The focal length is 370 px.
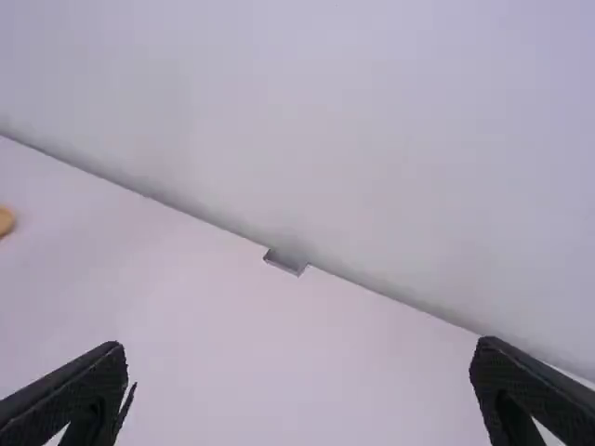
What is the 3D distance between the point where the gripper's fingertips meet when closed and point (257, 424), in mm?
319

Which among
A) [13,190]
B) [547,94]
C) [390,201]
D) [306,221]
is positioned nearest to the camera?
[547,94]

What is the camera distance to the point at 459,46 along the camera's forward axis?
14.05 inches

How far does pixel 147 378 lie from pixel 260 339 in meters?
0.131

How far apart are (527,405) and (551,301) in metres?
0.473

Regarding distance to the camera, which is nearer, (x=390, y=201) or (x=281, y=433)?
(x=281, y=433)

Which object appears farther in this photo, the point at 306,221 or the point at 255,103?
the point at 306,221

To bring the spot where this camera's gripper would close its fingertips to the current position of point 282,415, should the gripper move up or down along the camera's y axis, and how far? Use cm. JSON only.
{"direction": "down", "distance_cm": 16.1}

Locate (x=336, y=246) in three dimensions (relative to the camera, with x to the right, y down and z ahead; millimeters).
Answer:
(56, 29, 553)

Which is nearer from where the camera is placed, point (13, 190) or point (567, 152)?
point (567, 152)

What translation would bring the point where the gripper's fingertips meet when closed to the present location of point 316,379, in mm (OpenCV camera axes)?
(20, 139, 320)

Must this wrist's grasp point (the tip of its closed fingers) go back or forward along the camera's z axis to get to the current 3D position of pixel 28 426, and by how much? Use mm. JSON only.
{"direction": "back", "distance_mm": 32}

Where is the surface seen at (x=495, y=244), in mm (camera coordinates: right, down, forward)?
(243, 22, 448)

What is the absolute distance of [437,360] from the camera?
0.459 m

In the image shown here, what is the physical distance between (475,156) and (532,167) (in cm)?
5.8

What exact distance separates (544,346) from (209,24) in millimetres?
612

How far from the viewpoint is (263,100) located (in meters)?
0.478

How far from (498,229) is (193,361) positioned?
38.9 cm

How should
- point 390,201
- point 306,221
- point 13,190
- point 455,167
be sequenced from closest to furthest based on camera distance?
point 455,167 → point 390,201 → point 306,221 → point 13,190

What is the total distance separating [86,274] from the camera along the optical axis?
48.1 cm

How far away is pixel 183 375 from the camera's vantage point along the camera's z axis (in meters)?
0.393

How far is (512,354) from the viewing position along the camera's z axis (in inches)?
3.12

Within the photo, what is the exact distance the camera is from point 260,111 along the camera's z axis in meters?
0.487

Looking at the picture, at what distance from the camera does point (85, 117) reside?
63.9 centimetres

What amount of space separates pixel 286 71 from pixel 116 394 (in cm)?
42.4

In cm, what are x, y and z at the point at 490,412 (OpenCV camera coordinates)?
(4.6, 4.5, 8.7)

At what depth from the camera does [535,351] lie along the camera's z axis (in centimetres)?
50.3
